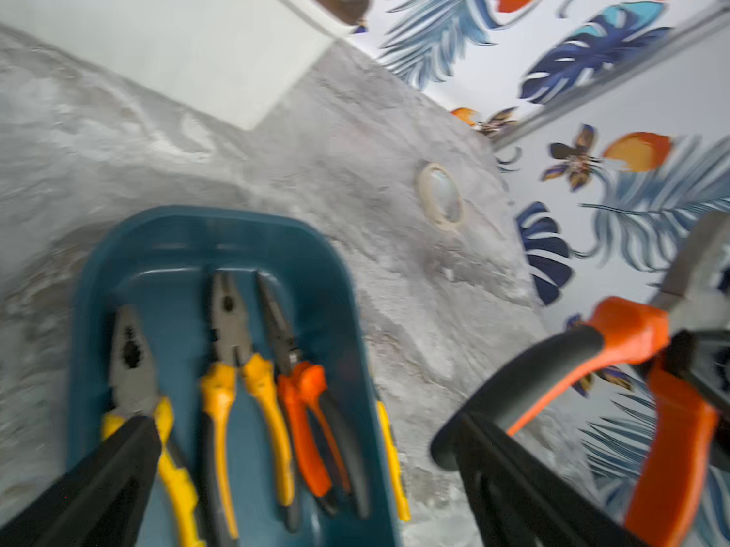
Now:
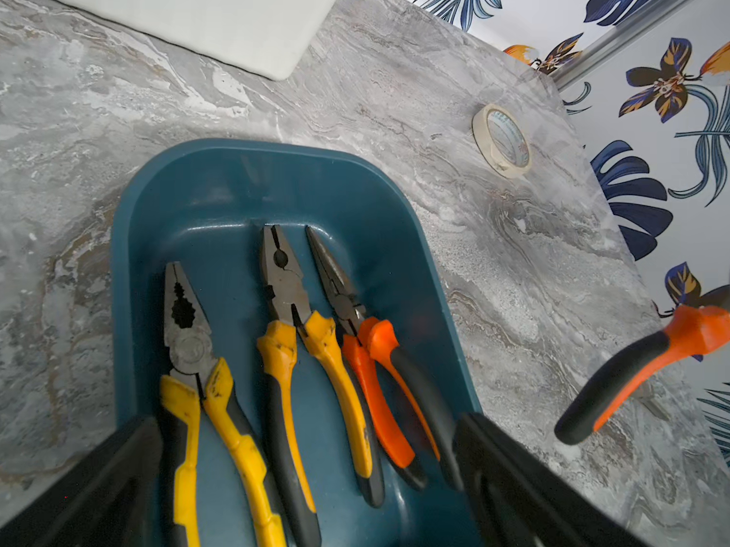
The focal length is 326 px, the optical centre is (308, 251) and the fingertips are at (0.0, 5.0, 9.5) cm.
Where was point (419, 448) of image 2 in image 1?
[336, 480]
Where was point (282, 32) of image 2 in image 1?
[250, 96]
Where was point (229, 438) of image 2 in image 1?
[164, 471]
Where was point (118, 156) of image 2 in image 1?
[81, 196]
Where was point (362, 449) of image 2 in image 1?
[285, 480]
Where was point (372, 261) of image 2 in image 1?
[311, 307]
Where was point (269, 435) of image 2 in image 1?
[201, 469]
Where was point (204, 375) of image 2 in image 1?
[146, 412]
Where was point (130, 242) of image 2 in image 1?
[92, 291]
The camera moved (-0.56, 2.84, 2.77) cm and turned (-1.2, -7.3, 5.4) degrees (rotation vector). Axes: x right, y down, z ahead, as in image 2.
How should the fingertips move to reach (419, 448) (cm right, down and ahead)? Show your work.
Same point in image 1: (336, 480)
Lens distortion: small, but non-square pixels can throw off triangulation
Depth ≈ 18.7 cm
Right of the camera ≈ 6.4 cm
Down from the camera ≈ 10.7 cm
From the fingertips = (right, down, depth) - fingertips = (6.4, 10.7, 18.7) - (0.0, 5.0, 9.5) = (6.4, 5.7, 9.2) cm
Between the fingers? no
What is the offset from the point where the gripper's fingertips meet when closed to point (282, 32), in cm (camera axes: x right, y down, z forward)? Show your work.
Same point in image 1: (250, 96)
Lens distortion: small
Without the rotation = (250, 96) rotated by (1.2, 7.3, -5.4) degrees = (277, 94)
Parallax in y = 94 - 32 = 62 px
Pixels from centre = 94 - 251 = -157 px
Depth = (focal length * move down - pixels from centre * move ahead) / parallax = (326 * 2.84 - (-157) * 2.77) / 62 = (925.84 - (-434.89)) / 62 = 1360.73 / 62 = 21.9 cm
Right of the camera ≈ -1.7 cm
Down from the camera ≈ -13.8 cm
From the fingertips = (right, down, depth) - fingertips = (-1.7, -13.8, 21.9) - (0.0, 5.0, 9.5) = (-1.7, -18.8, 12.4) cm
Between the fingers? no
